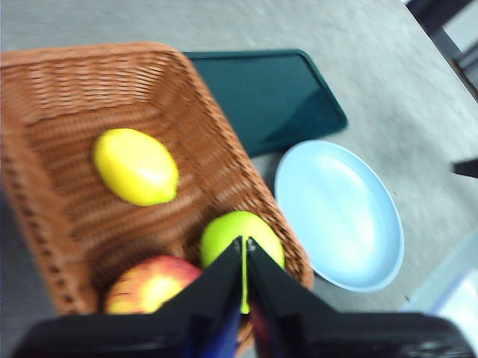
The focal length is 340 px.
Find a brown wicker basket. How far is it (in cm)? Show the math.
Pixel: (45, 98)
Opposite edges: (4, 187), (248, 158)
Size in pixels = √((248 − 4)² + (187 − 158)²) = 246 px
Physical size ≈ 20.0 cm
Depth = focal length × physical size / size in pixels = 340 × 20.0 / 246 = 27.6 cm
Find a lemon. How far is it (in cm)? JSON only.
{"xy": [136, 166], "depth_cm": 28.1}
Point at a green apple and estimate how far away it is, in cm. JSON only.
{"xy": [258, 227], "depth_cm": 28.9}
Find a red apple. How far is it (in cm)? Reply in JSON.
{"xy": [146, 286], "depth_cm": 23.1}
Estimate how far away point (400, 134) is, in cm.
61.9
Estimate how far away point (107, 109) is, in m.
0.352
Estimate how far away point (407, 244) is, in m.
0.495
